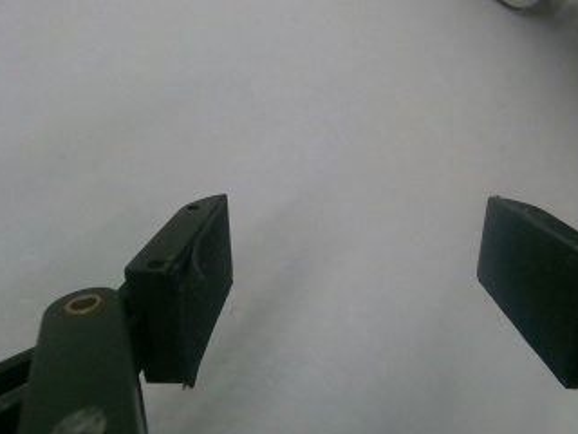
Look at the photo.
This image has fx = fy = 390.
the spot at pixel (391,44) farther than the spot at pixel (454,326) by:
7.9 centimetres.
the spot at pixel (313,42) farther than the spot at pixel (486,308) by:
5.5 centimetres.
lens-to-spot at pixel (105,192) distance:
16.4 centimetres.
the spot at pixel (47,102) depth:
17.7 centimetres.
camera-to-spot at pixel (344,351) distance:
15.5 centimetres.
